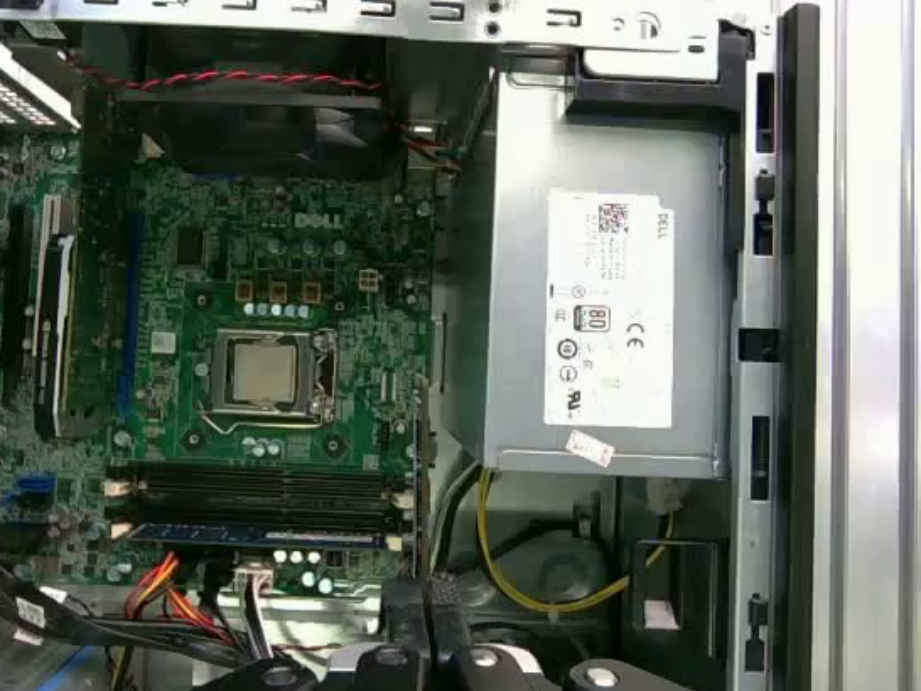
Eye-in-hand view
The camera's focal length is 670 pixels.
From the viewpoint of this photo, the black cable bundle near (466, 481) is 35.3 centimeters away.
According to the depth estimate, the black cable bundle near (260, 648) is 29.8 centimeters from the camera.
